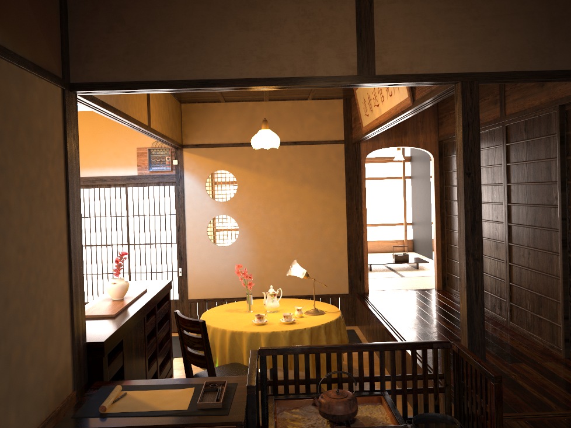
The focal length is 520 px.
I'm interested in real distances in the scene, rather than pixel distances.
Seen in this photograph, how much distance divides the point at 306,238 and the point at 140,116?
10.1ft

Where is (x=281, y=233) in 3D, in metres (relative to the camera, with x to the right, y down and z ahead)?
(-0.06, 0.26, 6.90)

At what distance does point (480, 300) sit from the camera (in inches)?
120

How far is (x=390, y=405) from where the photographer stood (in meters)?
2.64

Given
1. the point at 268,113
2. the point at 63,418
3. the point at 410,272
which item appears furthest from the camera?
the point at 410,272

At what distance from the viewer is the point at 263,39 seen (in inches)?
116

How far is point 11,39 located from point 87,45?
0.68 metres

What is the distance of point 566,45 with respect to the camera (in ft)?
9.89

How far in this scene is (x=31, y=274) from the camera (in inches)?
95.6

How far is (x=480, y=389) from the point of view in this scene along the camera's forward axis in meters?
2.66

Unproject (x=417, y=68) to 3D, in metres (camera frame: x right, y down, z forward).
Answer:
(0.76, -0.84, 2.99)

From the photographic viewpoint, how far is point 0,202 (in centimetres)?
216

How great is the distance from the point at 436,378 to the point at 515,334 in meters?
2.23

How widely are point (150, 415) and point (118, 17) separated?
2.15 meters

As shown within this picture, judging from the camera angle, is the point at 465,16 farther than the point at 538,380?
No

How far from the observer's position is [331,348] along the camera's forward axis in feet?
9.81

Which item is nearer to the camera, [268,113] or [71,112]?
[71,112]

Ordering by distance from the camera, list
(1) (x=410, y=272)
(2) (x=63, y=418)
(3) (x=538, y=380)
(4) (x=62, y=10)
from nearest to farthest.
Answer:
1. (2) (x=63, y=418)
2. (4) (x=62, y=10)
3. (3) (x=538, y=380)
4. (1) (x=410, y=272)

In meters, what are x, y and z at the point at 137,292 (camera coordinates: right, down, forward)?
(-1.29, 0.69, 4.51)

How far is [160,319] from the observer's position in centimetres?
479

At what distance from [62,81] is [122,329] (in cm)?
165

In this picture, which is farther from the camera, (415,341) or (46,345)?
(415,341)

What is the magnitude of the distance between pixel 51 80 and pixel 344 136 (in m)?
4.67
